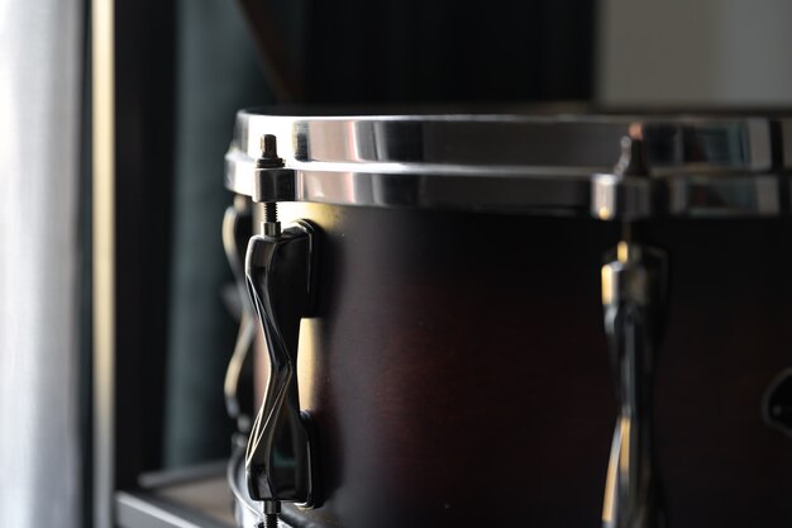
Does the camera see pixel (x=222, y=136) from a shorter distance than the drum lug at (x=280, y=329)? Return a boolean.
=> False
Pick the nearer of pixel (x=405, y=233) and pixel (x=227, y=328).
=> Going with pixel (x=405, y=233).
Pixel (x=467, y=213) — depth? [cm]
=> Close to 59.3 centimetres.
